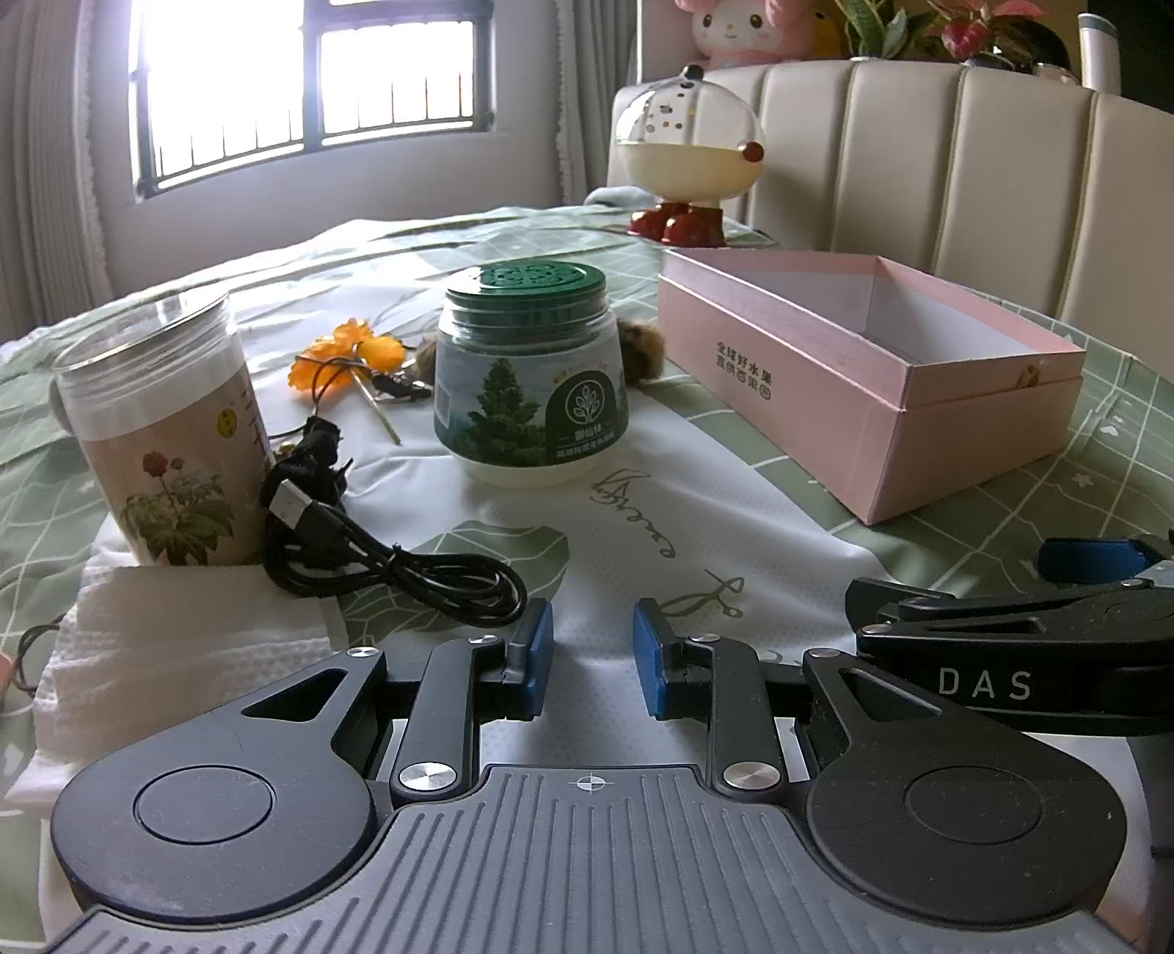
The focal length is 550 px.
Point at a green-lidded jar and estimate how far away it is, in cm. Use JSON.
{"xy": [532, 398], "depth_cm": 19.9}
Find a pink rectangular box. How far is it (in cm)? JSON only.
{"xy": [899, 385], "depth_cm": 17.0}
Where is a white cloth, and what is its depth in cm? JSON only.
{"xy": [152, 647], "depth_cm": 13.0}
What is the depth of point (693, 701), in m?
0.095
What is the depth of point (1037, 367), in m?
0.196
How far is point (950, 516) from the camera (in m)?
0.205
